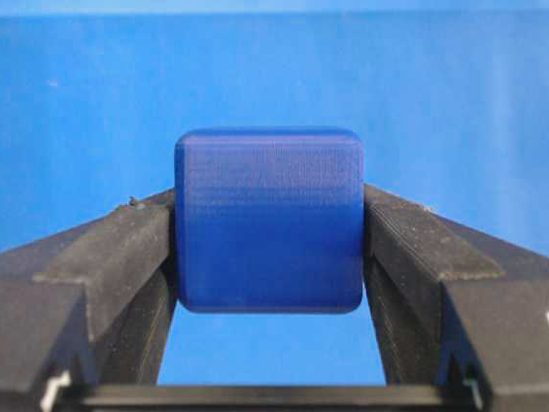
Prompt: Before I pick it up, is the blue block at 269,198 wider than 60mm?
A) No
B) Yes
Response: A

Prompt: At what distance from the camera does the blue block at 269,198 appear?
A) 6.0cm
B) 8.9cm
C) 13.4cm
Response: C

